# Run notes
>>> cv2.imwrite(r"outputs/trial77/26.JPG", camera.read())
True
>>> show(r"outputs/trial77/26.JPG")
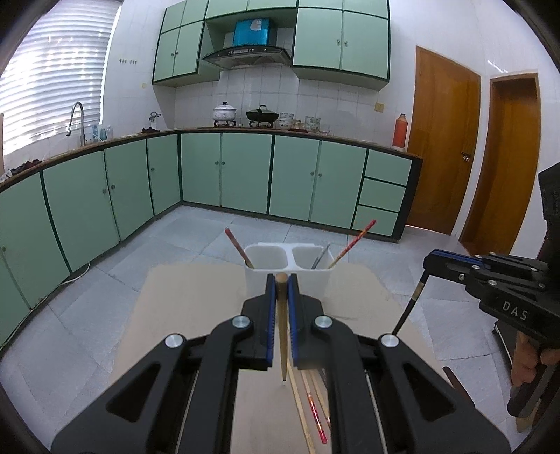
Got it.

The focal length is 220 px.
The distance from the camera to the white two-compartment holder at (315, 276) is 0.34 m.
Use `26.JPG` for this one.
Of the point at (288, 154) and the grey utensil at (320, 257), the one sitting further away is the point at (288, 154).
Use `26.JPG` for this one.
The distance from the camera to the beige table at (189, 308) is 0.37 m.
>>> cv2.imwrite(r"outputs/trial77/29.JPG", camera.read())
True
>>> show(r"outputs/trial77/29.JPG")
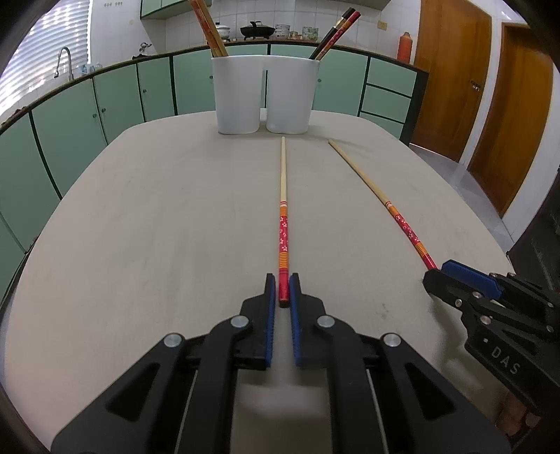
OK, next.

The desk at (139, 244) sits 0.14 m from the camera.
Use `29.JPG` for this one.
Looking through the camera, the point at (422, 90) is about 1.09 m away.
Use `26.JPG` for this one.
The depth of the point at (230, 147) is 1.70 m.
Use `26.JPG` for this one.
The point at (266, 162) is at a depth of 1.69 m.
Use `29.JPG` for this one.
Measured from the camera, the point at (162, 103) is 1.48 m away.
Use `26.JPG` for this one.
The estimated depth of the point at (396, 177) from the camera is 1.48 m.
